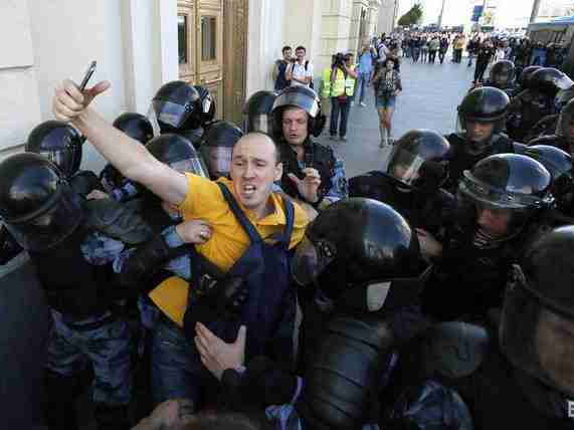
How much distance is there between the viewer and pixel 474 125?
360cm

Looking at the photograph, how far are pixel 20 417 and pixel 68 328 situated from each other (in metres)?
0.98

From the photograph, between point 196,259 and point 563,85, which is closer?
point 196,259

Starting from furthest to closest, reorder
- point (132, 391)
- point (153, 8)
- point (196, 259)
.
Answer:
point (153, 8)
point (132, 391)
point (196, 259)

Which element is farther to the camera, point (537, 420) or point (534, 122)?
point (534, 122)

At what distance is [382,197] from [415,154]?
350 millimetres

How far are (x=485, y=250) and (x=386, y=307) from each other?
920 millimetres

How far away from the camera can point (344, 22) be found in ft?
38.4

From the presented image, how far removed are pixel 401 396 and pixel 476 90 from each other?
319cm

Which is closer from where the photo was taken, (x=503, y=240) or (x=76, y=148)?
(x=503, y=240)

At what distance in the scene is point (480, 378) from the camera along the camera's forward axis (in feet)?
4.08

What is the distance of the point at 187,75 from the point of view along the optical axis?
6.07 m

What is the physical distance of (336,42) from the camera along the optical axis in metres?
11.3

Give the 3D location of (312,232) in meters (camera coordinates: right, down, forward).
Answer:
(0.09, 0.06, 1.68)

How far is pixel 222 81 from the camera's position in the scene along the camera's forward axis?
7.49 metres

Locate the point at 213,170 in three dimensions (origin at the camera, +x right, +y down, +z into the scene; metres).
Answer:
(-0.49, -0.30, 3.07)

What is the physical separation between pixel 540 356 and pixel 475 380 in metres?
0.18

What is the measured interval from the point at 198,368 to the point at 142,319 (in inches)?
15.8

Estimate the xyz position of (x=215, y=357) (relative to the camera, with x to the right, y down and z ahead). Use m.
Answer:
(-0.25, 0.50, 1.64)

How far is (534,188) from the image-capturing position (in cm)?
219

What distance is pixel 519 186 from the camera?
85.5 inches

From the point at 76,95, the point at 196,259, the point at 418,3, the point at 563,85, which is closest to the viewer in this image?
the point at 76,95

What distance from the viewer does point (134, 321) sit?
241cm
